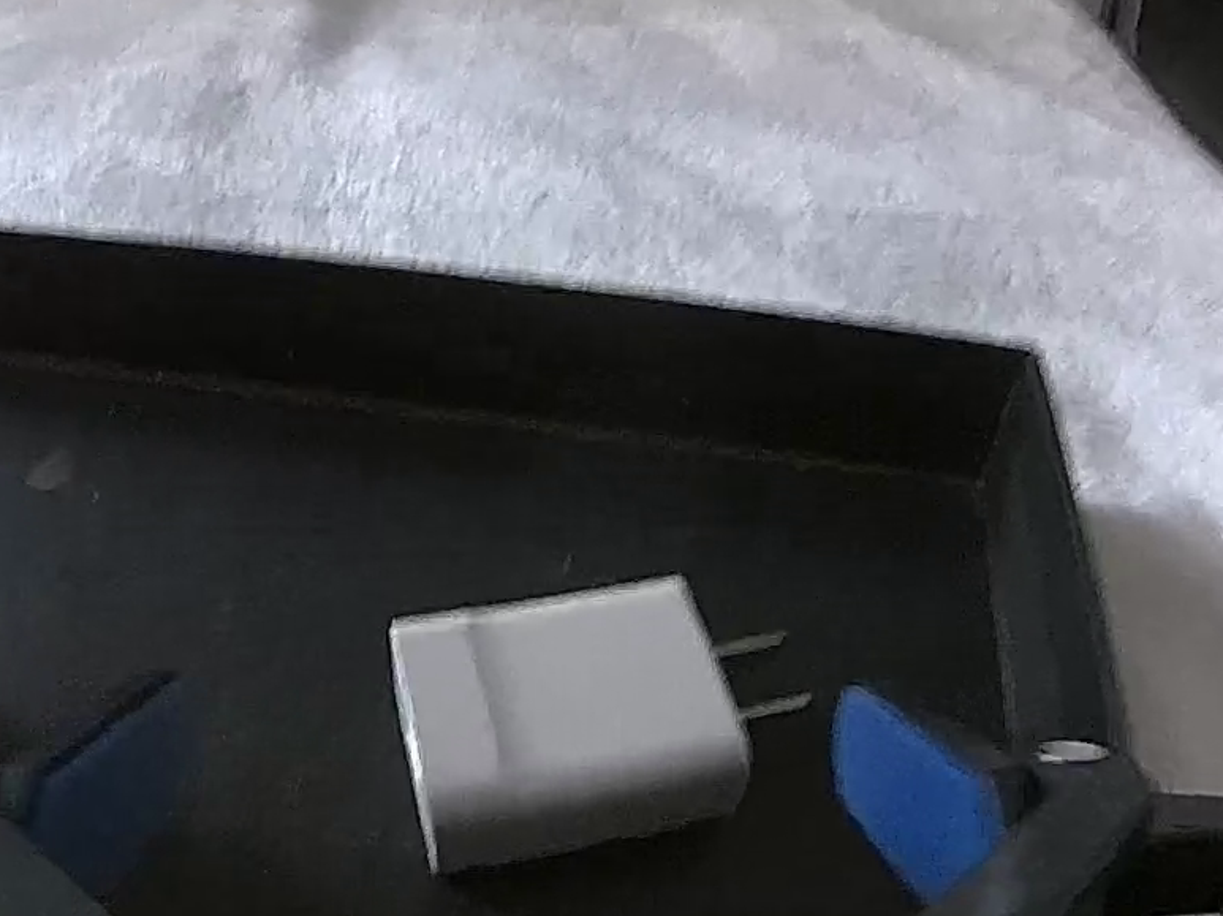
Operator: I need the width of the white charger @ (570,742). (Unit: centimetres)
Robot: I'd estimate 4.3 cm.
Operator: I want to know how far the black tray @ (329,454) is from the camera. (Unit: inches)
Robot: Roughly 8.2 in.
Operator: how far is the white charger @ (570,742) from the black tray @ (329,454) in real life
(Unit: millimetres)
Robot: About 84 mm apart.
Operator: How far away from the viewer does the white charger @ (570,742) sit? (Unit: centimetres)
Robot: Its depth is about 14.3 cm.
